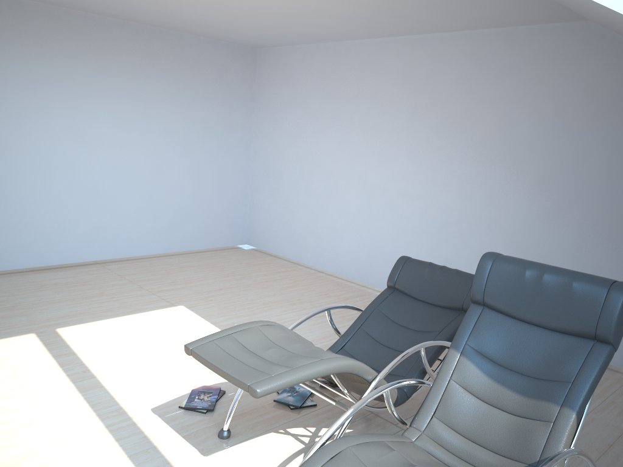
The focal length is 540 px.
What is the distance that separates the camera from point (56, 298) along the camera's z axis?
535 centimetres

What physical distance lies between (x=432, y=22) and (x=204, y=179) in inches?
150

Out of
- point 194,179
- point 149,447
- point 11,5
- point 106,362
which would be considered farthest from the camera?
point 194,179

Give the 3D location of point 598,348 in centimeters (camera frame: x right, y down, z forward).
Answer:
(130, 52, 245)

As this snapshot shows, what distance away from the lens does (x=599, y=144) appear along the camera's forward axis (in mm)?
4620

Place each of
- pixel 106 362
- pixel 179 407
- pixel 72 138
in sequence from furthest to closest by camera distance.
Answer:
pixel 72 138
pixel 106 362
pixel 179 407

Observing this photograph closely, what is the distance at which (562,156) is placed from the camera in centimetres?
485

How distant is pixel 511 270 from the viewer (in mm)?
2776

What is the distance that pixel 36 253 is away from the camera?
619cm

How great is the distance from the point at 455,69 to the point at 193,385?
401 centimetres

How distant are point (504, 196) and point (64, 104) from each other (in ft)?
16.0

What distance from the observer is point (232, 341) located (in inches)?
112

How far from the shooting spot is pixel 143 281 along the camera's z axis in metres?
6.14

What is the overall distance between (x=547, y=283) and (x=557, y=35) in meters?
3.12

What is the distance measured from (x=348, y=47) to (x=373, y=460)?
5402mm

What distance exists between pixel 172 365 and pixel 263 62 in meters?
5.02

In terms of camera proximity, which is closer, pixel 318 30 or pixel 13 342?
pixel 13 342

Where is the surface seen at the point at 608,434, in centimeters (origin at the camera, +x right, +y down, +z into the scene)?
(198, 134, 359)

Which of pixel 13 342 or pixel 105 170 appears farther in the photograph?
pixel 105 170

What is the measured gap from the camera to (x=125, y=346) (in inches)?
172

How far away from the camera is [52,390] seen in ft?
11.7

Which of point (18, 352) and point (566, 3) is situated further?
point (18, 352)

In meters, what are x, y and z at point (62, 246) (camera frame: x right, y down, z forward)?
(-2.94, 0.15, 6.38)
